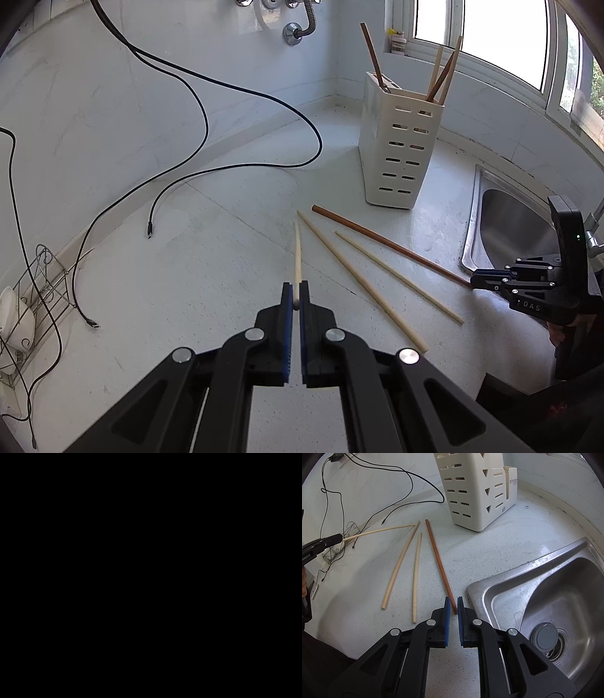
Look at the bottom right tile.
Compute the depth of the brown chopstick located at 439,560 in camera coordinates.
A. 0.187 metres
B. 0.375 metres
A
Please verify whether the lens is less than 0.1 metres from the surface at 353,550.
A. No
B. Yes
A
